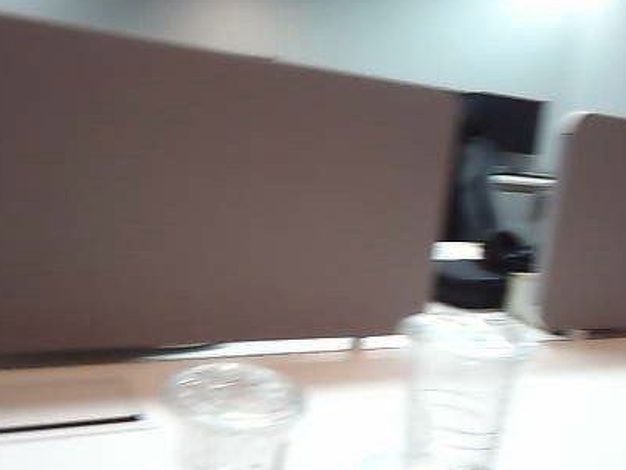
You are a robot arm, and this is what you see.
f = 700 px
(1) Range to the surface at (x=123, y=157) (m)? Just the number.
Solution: 0.704
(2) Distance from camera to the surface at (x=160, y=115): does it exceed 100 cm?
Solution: No.
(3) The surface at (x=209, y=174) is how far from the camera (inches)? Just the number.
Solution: 29.6
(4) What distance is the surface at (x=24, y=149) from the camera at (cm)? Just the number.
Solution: 66.1
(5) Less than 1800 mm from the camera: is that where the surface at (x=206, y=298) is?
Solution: Yes.
